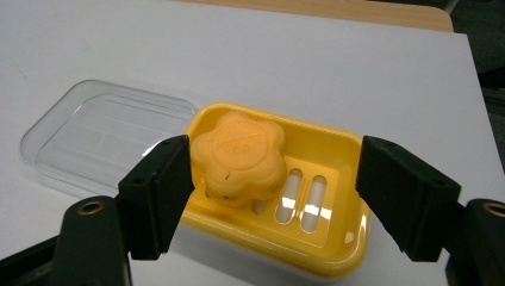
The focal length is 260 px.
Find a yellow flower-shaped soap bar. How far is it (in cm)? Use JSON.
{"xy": [236, 151], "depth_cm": 15.8}
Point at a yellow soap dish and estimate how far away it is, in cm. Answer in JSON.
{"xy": [305, 228], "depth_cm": 16.9}
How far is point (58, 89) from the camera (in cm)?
26.7
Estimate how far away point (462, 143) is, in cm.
20.8
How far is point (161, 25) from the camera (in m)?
0.322
